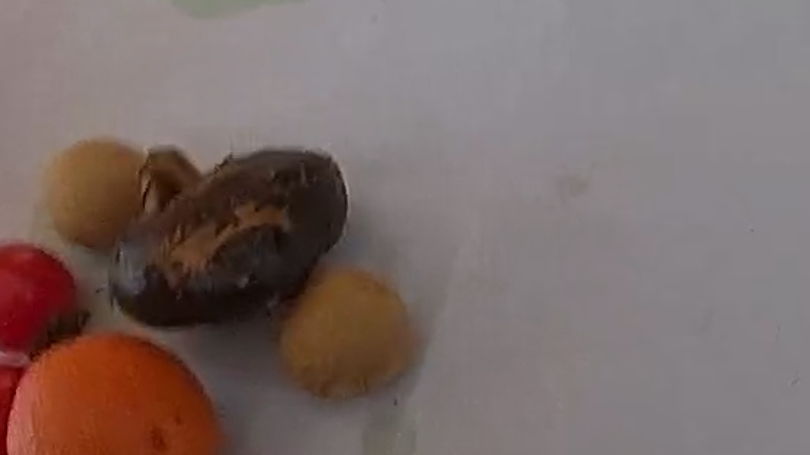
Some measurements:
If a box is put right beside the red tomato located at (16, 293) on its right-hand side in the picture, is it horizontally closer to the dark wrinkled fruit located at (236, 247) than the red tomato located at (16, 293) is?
Yes.
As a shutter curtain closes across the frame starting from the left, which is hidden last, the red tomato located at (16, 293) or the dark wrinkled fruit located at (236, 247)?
The dark wrinkled fruit.
